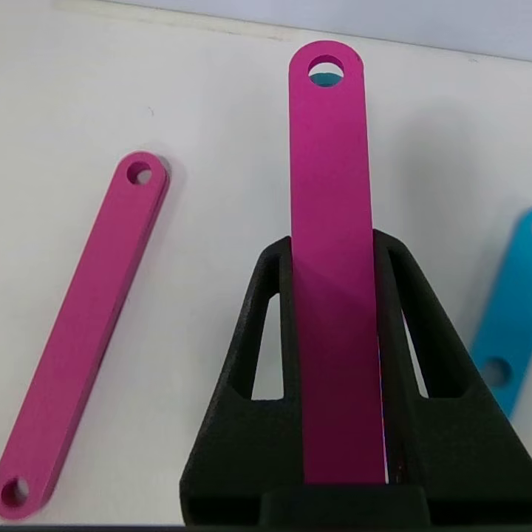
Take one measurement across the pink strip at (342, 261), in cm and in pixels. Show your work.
Physical span: about 2.0 cm
Edge pixels: (293, 265), (374, 260)
Apparent span = sqrt((374 - 293)^2 + (265 - 260)^2) = 81 px
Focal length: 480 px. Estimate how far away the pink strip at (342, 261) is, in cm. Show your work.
Depth = focal length * physical span / apparent span = 480 * 2.0 / 81 = 11.9 cm
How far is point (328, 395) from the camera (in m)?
0.114
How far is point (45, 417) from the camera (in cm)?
15.5
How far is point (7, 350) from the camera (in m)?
0.168
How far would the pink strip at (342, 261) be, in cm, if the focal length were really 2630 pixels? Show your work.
Depth = focal length * physical span / apparent span = 2630 * 2.0 / 81 = 64.9 cm
